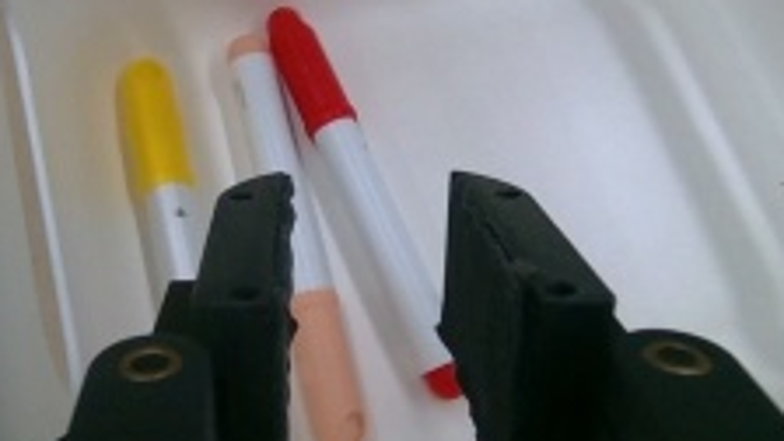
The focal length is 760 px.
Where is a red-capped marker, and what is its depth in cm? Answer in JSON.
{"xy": [309, 78], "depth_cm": 24.6}
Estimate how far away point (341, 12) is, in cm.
26.5
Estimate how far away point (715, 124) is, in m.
0.27
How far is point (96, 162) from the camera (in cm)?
22.6
